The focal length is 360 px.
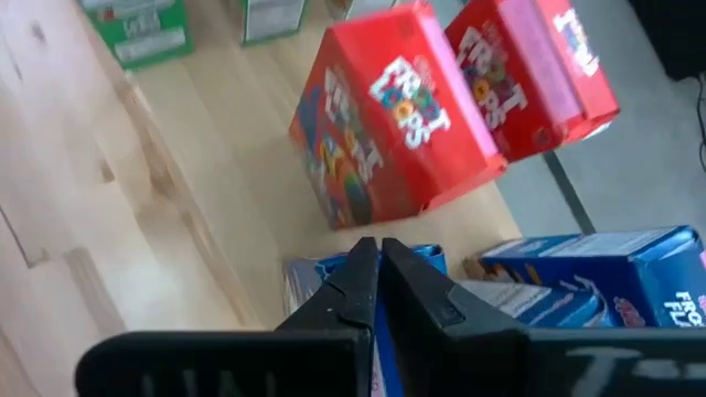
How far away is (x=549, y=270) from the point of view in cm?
18.7

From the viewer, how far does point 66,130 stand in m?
0.326

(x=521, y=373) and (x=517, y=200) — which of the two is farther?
(x=517, y=200)

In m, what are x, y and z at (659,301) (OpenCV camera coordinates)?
(0.125, 0.042, 0.145)

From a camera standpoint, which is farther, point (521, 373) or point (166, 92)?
point (166, 92)

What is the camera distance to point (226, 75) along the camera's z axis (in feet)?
0.752

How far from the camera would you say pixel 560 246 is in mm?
197

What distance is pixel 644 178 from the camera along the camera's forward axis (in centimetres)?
175.3

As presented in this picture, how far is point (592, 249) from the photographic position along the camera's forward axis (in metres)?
0.172

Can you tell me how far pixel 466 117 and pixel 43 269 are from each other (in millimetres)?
362

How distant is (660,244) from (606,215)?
5.958 feet

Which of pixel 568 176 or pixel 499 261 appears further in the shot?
pixel 568 176

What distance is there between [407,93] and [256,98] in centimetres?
14.0

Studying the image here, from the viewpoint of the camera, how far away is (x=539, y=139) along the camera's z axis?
15.2cm

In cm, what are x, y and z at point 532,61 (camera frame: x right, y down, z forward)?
(7.3, -5.5, 14.5)

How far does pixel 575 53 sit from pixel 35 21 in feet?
1.443

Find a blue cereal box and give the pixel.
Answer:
(384, 354)

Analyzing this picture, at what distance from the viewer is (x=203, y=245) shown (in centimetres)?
34.5
